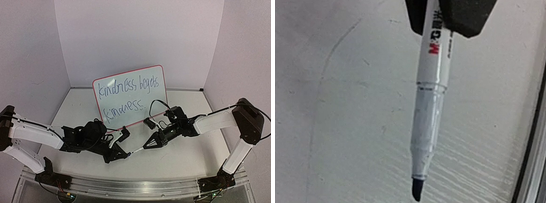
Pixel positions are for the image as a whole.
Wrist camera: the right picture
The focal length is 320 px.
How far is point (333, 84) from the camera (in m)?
0.215
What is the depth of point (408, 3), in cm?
10.6
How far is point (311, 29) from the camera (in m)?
0.225
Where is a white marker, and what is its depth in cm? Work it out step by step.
Pixel: (431, 80)
Opposite edges: (417, 200), (440, 13)
Size in the image = sqrt((440 - 417)^2 + (200 - 13)^2) = 188 px
Physical size: about 6.0 cm
Depth = focal length * physical size / size in the image = 320 * 6.0 / 188 = 10.2 cm
